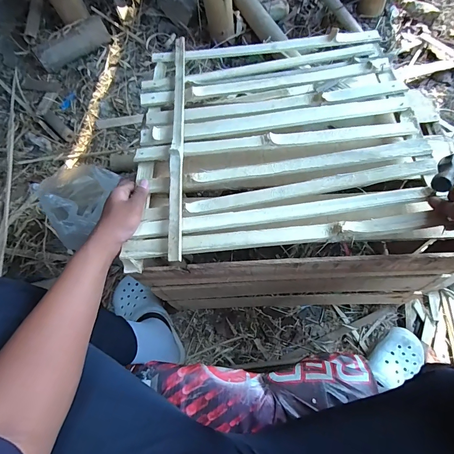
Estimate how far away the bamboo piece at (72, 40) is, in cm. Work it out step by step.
Endpoints: (39, 61), (105, 25)
Physical span: about 27.0 cm
Apparent span = sqrt((105 - 39)^2 + (61 - 25)^2) = 75 px
Focal length: about 310 px
Distance = focal length * physical span / apparent span = 310 * 27.0 / 75 = 111.6 cm
